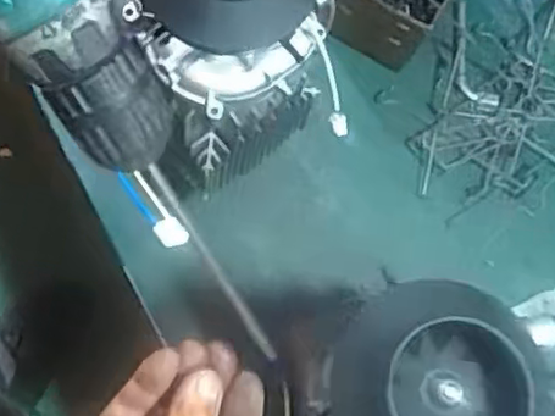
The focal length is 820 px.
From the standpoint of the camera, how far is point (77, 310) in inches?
56.12

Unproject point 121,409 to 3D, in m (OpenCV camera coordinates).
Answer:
(-0.080, 0.101, 0.424)

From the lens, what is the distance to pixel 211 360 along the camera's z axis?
419mm

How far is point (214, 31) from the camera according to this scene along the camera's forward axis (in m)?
0.456

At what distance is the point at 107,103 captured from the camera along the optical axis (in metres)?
0.302

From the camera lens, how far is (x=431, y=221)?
0.768 m

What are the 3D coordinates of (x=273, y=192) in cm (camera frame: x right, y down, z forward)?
(-0.5, -1.6, 75.4)

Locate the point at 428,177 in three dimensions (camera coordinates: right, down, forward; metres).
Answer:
(0.140, -0.031, 0.778)

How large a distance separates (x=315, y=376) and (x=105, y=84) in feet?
0.886

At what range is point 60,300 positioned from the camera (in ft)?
4.683

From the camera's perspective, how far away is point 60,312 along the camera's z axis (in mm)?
1423

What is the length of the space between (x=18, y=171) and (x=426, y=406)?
1.186 meters

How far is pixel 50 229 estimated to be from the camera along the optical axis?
57.16 inches

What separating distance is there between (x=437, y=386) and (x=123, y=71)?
22.4 cm

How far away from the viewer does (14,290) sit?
1.429m

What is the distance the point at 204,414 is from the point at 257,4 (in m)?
0.216
